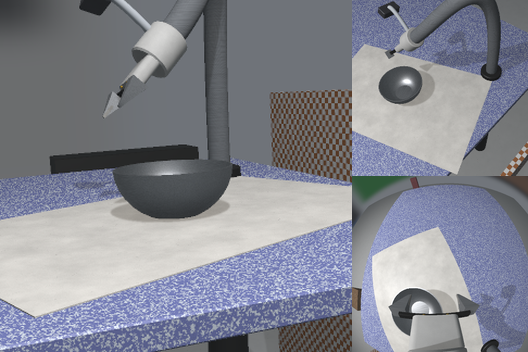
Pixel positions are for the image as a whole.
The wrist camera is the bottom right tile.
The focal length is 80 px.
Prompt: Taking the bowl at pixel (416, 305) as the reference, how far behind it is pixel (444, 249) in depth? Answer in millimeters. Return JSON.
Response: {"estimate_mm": 76}

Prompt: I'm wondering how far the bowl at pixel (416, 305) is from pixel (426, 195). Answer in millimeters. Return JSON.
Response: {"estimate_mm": 840}

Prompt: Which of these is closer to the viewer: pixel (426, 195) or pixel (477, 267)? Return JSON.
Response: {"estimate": "pixel (477, 267)"}

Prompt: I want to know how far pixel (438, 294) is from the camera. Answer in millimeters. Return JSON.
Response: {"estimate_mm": 297}

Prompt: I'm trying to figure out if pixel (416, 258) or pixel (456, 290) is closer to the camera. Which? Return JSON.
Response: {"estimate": "pixel (456, 290)"}

